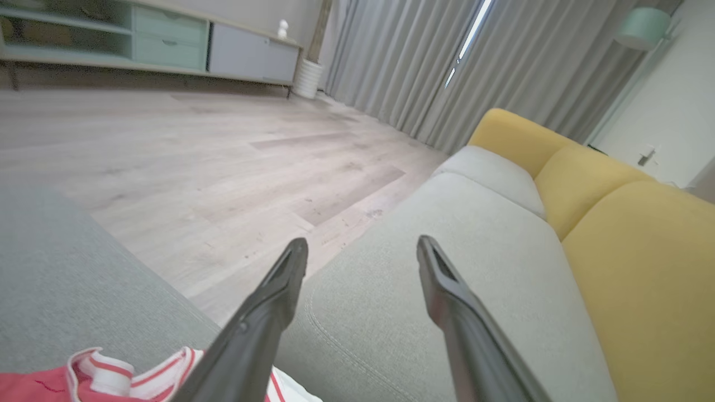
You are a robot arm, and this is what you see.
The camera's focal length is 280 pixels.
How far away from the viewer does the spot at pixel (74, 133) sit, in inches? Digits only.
42.0
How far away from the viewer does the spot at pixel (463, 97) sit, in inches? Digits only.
116.1
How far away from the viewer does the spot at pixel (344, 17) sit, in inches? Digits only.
126.4
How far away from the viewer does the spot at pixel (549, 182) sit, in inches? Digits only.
65.6
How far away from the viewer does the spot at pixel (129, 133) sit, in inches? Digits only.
47.7
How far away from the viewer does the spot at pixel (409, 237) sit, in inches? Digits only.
23.7
